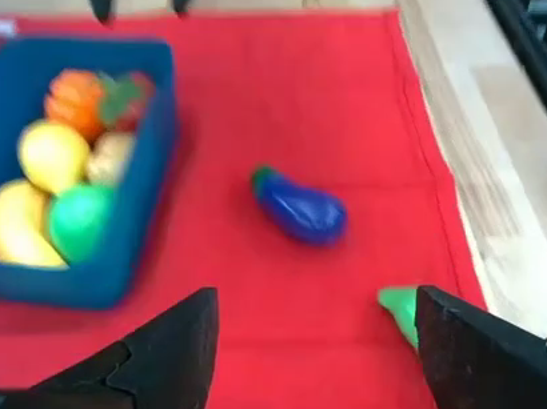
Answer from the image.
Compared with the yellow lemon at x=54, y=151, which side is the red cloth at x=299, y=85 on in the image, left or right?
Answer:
Right
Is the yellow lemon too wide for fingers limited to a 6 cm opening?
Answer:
No
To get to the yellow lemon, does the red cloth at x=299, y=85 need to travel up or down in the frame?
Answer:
Down
